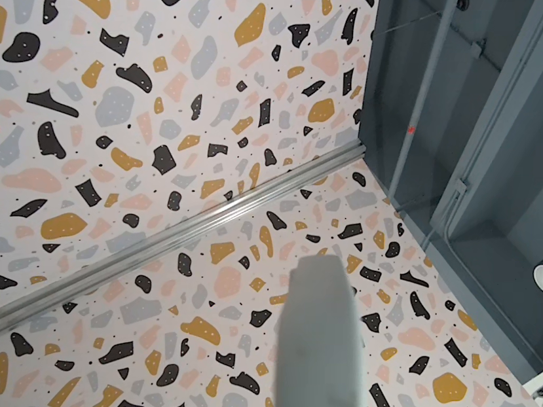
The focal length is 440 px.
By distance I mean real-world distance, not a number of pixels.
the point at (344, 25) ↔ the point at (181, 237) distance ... 47.2 centimeters.
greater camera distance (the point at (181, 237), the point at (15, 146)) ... The point at (181, 237).
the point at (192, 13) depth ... 62.2 centimeters.
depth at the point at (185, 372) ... 77.2 centimeters.
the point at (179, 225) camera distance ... 88.7 centimeters.
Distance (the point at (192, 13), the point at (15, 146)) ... 28.3 centimeters.
